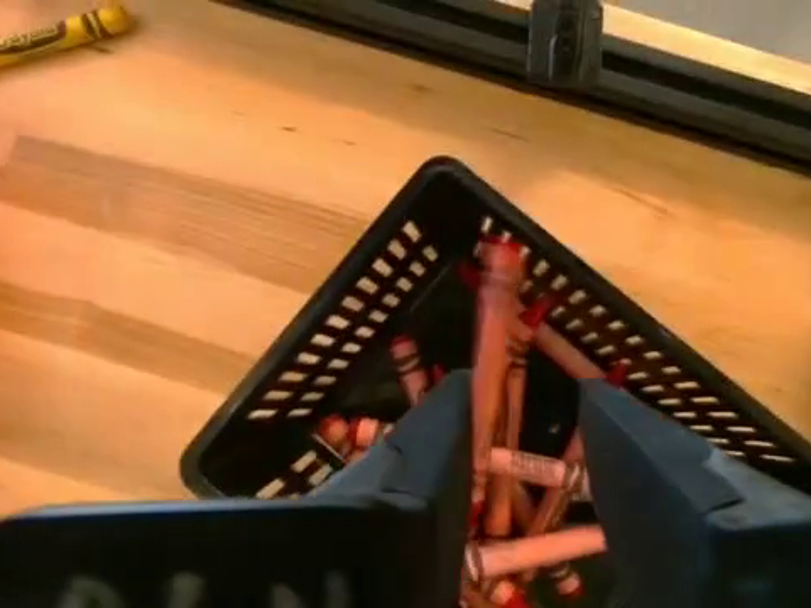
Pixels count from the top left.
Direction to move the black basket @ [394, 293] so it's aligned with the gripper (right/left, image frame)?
Right
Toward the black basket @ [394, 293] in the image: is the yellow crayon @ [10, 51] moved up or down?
Down
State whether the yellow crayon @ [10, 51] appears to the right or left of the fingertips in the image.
Left
